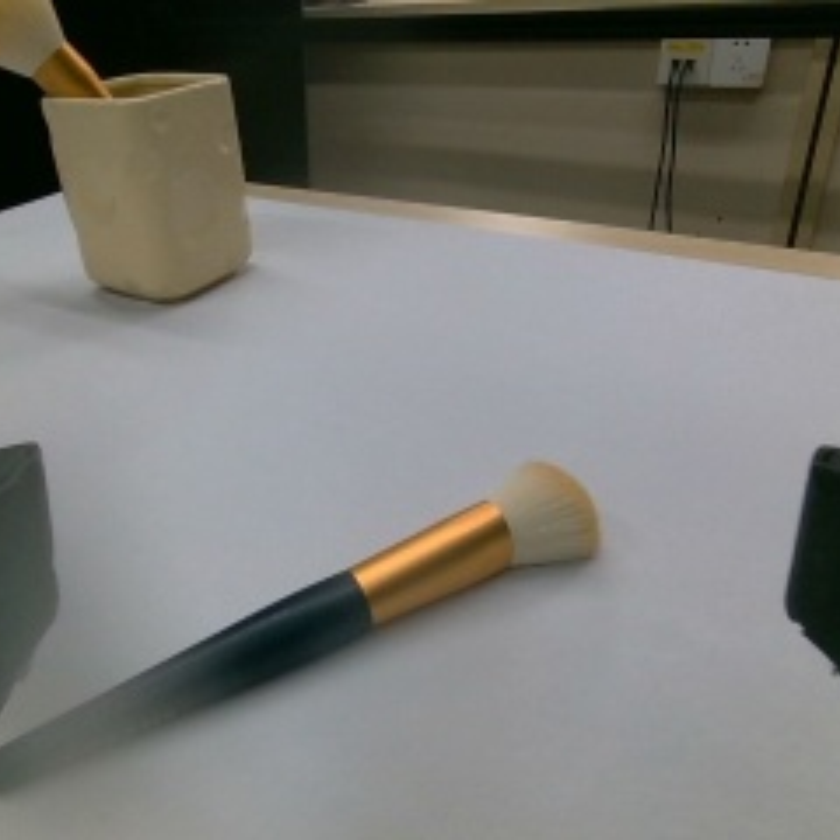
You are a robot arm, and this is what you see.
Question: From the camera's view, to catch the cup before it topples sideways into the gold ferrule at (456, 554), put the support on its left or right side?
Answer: right

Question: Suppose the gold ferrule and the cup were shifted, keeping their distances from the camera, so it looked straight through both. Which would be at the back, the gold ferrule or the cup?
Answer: the cup

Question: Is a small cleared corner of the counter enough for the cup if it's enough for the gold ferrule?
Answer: no

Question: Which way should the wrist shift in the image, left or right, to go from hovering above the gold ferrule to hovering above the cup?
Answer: left

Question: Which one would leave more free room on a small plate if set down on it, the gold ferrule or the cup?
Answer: the gold ferrule

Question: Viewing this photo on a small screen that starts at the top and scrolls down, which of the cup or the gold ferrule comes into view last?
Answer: the gold ferrule

